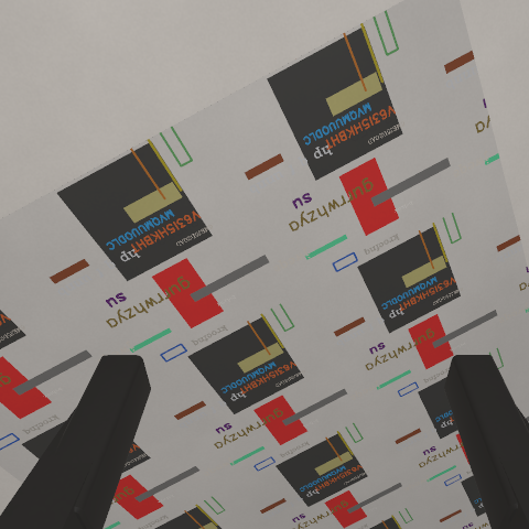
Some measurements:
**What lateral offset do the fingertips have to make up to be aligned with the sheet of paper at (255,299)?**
Left 1.6 centimeters.

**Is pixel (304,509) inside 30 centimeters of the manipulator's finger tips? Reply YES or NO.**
YES.

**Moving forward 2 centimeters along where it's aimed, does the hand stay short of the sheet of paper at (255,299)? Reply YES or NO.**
YES.

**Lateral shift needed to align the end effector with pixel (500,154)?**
Right 6.9 centimeters.

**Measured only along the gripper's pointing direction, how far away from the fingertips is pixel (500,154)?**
7.9 centimeters.

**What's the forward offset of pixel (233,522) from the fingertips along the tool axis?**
3.5 centimeters.

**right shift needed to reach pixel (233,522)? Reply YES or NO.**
NO.

